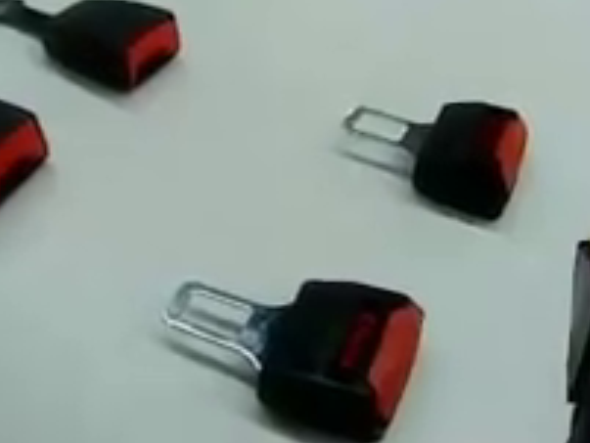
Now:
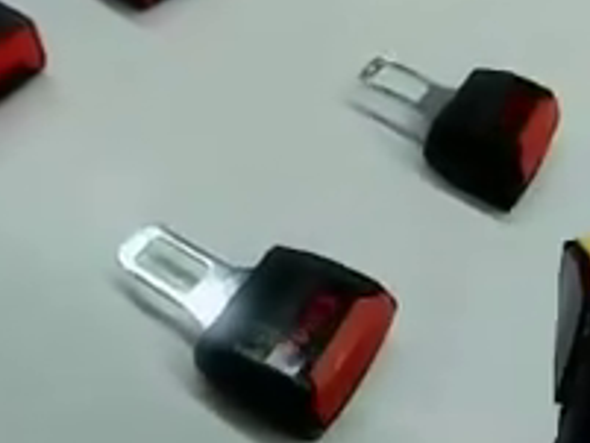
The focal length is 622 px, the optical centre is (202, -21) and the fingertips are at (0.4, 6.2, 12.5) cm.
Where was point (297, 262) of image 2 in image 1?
[331, 291]
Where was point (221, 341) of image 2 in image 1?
[278, 370]
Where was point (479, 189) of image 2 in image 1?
[469, 206]
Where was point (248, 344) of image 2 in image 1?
[304, 368]
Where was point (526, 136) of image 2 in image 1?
[502, 154]
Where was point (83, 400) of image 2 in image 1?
out of view
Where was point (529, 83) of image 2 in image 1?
[497, 108]
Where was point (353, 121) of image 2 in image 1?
[343, 166]
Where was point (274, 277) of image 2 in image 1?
[313, 306]
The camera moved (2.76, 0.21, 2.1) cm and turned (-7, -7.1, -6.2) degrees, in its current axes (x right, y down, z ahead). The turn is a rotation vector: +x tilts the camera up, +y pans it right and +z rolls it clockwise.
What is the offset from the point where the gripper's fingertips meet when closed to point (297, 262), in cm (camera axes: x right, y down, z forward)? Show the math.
Match in image 1: (331, 291)
Lens distortion: large, but it has little effect on this depth
Corrected for the turn = (331, 291) rotated by (7, 7.1, 6.2) degrees = (374, 224)
Parallax in x = 374 - 297 = 77 px
Pixels from centre = 374 - 202 = 172 px
Depth = (focal length · move right - pixels from centre · move ahead) / parallax = (622 · 2.76 - 172 · 2.1) / 77 = (1716.72 - 361.2) / 77 = 1355.52 / 77 = 17.6 cm
Right of the camera ≈ 3.0 cm
Down from the camera ≈ 8.8 cm
From the fingertips = (right, down, depth) - fingertips = (3.0, 8.8, 17.6) - (0.4, 6.2, 12.5) = (2.6, 2.6, 5.1) cm
Would the fingertips close on that exact spot? no
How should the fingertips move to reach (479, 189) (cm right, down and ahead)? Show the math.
Match in image 1: (469, 206)
Lens distortion: large, but it has little effect on this depth
Corrected for the turn = (469, 206) rotated by (7, 7.1, 6.2) degrees = (529, 166)
Parallax in x = 529 - 479 = 50 px
Pixels from centre = 529 - 202 = 327 px
Depth = (focal length · move right - pixels from centre · move ahead) / parallax = (622 · 2.76 - 327 · 2.1) / 50 = (1716.72 - 686.7) / 50 = 1030.02 / 50 = 20.6 cm
Right of the camera ≈ 10.3 cm
Down from the camera ≈ 7.8 cm
From the fingertips = (right, down, depth) - fingertips = (10.3, 7.8, 20.6) - (0.4, 6.2, 12.5) = (9.9, 1.6, 8.1) cm
Would the fingertips close on that exact spot? no
